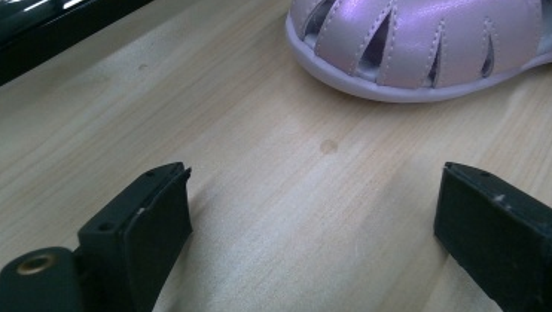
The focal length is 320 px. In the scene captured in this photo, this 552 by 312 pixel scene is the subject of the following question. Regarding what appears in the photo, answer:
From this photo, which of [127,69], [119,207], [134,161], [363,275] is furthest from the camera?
[127,69]

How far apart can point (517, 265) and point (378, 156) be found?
5.9 cm

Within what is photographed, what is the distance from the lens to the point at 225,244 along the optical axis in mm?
100

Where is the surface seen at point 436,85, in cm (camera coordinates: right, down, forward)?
(5.5, -2.4, 10.9)

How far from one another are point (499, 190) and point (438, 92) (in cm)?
5.3

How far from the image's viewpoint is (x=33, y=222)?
0.104m

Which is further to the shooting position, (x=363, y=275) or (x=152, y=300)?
(x=363, y=275)

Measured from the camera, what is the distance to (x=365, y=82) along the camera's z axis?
108mm

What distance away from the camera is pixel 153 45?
143 millimetres

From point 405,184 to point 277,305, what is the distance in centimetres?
5.7

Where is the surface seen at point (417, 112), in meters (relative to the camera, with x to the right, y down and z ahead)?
(0.055, -0.017, 0.124)

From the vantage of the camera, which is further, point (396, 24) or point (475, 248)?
point (396, 24)

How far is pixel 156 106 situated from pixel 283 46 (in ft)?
0.195

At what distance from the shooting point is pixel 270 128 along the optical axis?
121mm

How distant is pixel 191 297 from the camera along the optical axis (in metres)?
0.092

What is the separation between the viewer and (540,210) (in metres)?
0.061

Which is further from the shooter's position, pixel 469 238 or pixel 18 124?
pixel 18 124

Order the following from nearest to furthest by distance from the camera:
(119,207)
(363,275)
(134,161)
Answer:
(119,207), (363,275), (134,161)

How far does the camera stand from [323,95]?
0.128 m

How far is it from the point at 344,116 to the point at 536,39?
2.71 inches

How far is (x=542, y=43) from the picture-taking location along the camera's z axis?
0.117 m

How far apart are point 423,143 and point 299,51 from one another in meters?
0.056

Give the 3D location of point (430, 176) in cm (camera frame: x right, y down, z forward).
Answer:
(5.3, 0.7, 11.0)
